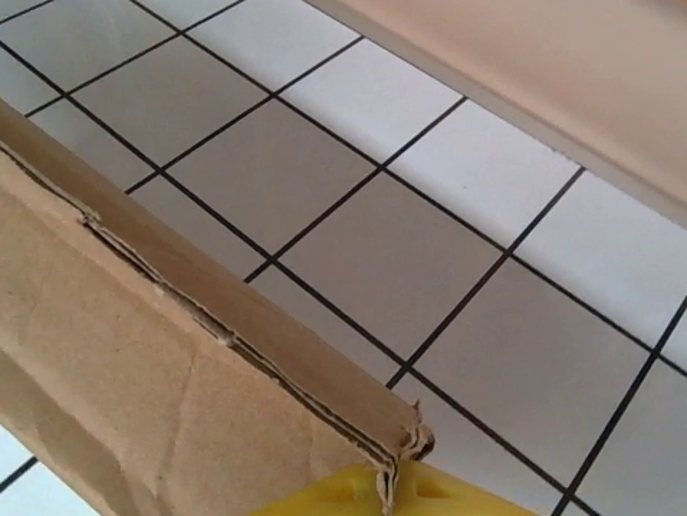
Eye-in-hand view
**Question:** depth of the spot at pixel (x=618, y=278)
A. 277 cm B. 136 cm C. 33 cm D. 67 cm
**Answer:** C. 33 cm

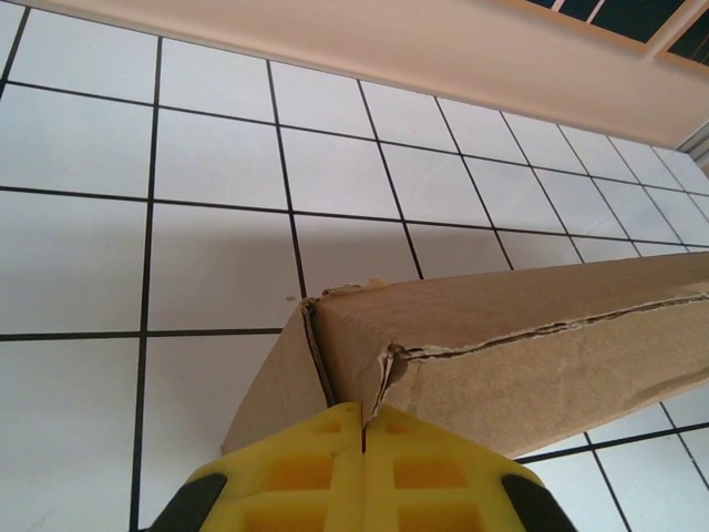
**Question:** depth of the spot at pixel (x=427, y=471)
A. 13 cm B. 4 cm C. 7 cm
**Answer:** C. 7 cm

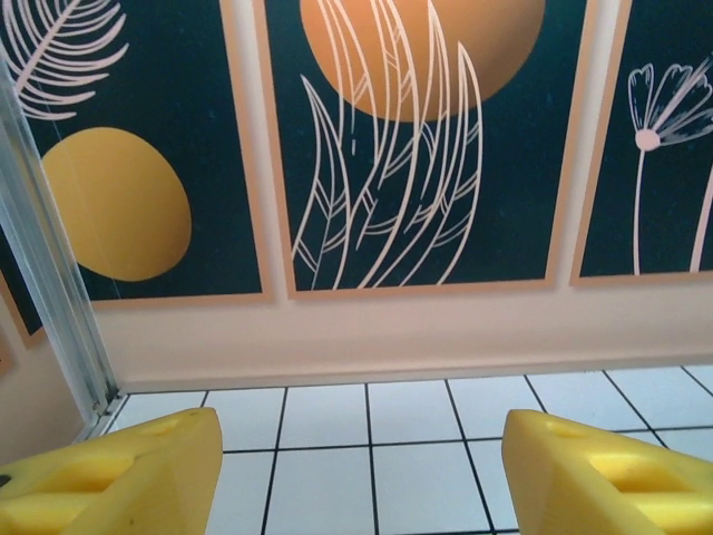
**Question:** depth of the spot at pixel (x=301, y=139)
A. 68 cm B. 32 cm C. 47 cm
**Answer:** C. 47 cm

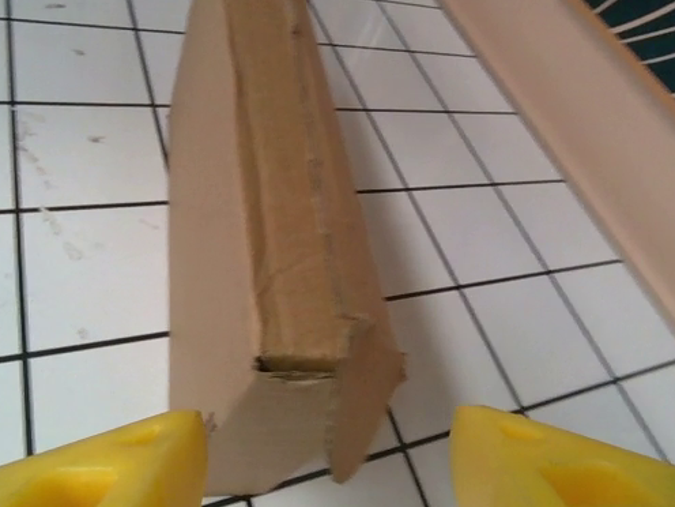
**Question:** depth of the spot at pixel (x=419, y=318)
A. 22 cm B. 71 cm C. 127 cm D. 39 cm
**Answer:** D. 39 cm

